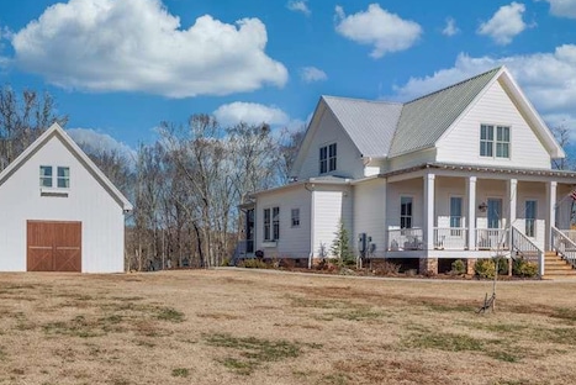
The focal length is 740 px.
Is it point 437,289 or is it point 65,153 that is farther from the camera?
point 65,153

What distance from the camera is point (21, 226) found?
104ft

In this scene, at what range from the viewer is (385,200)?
3065 cm

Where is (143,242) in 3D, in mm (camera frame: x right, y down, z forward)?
(-13466, 4676, 69573)

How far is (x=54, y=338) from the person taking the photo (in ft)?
34.7

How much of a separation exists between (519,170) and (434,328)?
17.7 meters

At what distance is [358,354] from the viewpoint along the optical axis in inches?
407

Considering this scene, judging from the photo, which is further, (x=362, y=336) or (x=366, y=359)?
(x=362, y=336)

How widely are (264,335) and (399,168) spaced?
22029 millimetres

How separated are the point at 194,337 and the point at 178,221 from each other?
57591 millimetres

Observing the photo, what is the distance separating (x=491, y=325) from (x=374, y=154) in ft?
65.2

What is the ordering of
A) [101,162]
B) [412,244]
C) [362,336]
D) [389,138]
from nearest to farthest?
[362,336], [412,244], [389,138], [101,162]

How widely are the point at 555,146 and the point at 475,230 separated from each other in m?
7.31

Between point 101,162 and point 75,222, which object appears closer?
point 75,222

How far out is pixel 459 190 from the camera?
103 ft

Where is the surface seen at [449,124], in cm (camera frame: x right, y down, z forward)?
(684, -290, 3093)

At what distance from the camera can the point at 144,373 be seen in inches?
347

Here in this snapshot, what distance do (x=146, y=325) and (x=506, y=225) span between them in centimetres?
2143

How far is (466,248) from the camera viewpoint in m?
28.5

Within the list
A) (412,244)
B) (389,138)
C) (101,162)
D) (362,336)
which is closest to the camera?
(362,336)

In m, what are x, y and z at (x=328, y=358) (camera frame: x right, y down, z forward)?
(0.55, 2.26, 10.00)

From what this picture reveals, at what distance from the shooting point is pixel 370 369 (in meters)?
9.46

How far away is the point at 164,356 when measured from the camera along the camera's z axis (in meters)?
9.76
